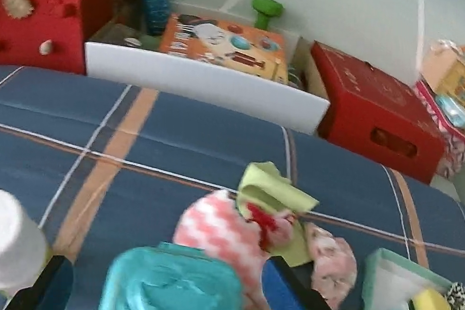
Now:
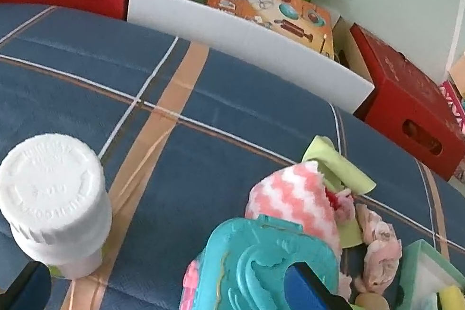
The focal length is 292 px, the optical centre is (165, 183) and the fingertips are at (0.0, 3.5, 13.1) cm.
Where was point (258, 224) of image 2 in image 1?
[155, 251]
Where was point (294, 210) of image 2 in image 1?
[207, 236]
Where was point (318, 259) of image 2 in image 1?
[215, 279]
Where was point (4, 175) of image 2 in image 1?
out of view
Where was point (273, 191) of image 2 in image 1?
[190, 221]
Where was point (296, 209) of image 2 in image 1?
[209, 235]
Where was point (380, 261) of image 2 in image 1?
[325, 277]
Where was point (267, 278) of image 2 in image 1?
[156, 296]
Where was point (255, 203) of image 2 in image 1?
[177, 232]
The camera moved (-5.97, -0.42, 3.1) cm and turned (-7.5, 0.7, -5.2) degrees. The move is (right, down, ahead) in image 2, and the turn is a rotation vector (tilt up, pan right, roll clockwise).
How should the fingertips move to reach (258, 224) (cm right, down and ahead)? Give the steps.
Match in image 1: (155, 251)
Lens distortion: small
Corrected for the turn = (155, 251) rotated by (7.5, -0.7, 5.2) degrees = (147, 210)
Disparity in x = 147 - 258 = -111 px
Pixels from centre = 147 - 165 = -18 px
Depth = (focal length × move right - pixels from centre × move ahead) / disparity = (292 × (-5.97) - (-18) × 3.1) / (-111) = (-1743.24 - (-55.8)) / (-111) = -1687.44 / (-111) = 15.2 cm
Right of the camera ≈ 5.0 cm
Down from the camera ≈ 2.2 cm
Offset = (right, down, depth) - fingertips = (5.0, 2.2, 15.2) - (0.0, 3.5, 13.1) = (5.0, -1.3, 2.1) cm
Between the fingers? no
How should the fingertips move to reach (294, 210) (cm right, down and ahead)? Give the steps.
Match in image 1: (207, 236)
Lens distortion: too large to triangulate
Depth ≈ 18.0 cm
Right of the camera ≈ 8.6 cm
Down from the camera ≈ 1.8 cm
Offset = (right, down, depth) - fingertips = (8.6, 1.8, 18.0) - (0.0, 3.5, 13.1) = (8.6, -1.7, 4.9) cm
Between the fingers? no
